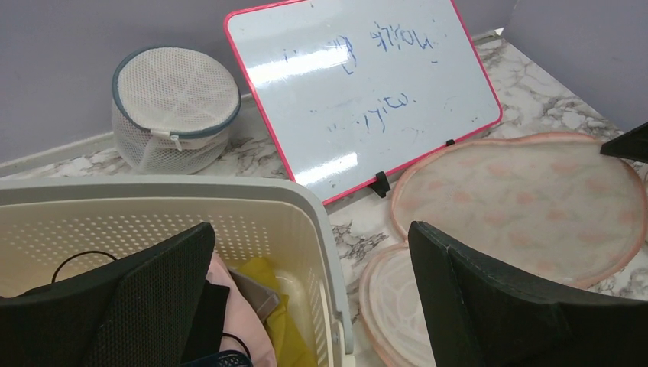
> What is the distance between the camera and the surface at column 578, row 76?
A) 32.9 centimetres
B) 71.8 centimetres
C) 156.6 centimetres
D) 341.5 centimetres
B) 71.8 centimetres
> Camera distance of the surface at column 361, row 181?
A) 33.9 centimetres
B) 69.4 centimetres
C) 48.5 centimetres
C) 48.5 centimetres
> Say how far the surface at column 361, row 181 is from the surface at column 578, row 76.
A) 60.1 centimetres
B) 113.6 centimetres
A) 60.1 centimetres
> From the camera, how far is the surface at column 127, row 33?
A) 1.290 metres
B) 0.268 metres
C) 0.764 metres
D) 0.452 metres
D) 0.452 metres
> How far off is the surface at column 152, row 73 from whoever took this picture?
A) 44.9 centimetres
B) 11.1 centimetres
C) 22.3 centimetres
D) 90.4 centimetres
A) 44.9 centimetres
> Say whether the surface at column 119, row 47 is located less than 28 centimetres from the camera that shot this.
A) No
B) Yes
A) No
